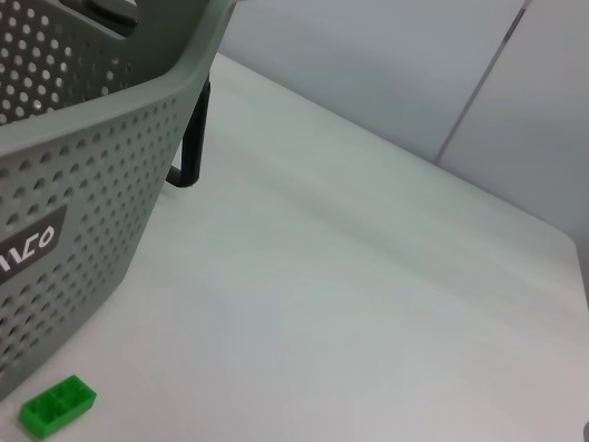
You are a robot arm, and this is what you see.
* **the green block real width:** 1.8 cm
